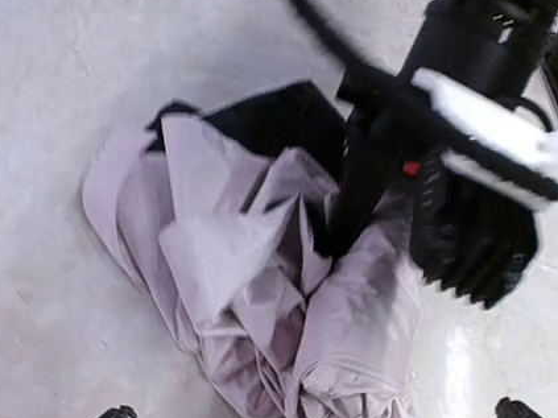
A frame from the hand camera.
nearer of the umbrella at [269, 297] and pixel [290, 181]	the umbrella at [269, 297]
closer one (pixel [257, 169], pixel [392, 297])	pixel [392, 297]
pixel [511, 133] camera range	0.134 meters
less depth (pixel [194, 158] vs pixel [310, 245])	pixel [310, 245]
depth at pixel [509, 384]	0.217 meters
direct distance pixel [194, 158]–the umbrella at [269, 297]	0.084 meters
